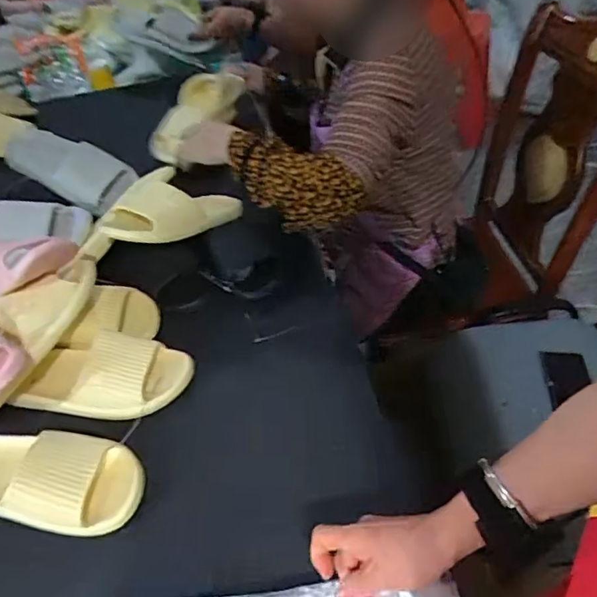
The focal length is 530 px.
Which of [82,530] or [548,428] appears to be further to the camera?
[82,530]

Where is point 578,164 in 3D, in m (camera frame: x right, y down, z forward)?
(0.587, -0.281, 1.111)

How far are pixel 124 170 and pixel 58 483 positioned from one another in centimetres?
60.4

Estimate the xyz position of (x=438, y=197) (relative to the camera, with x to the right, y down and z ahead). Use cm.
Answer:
(27.8, -20.0, 104.6)

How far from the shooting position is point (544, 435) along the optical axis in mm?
393

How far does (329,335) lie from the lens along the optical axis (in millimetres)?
1115

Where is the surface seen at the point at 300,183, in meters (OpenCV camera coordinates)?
(0.003, -0.175, 0.801)

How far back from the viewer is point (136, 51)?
1.99 meters

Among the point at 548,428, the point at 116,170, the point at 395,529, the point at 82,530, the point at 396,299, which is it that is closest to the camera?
the point at 548,428

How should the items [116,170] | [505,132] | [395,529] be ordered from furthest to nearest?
[505,132] → [116,170] → [395,529]

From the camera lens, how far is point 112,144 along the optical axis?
4.930 ft

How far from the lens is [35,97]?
4.966 feet

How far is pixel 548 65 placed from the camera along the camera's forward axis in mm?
1208

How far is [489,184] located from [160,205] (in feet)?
3.04

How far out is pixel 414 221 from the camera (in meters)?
1.03

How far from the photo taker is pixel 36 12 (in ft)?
7.47

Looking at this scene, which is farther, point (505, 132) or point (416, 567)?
point (505, 132)

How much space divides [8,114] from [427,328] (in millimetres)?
1112

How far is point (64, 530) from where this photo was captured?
0.54 meters

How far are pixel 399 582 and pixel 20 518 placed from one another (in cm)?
38.8

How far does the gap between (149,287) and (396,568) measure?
0.51 meters

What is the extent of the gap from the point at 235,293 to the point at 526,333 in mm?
646
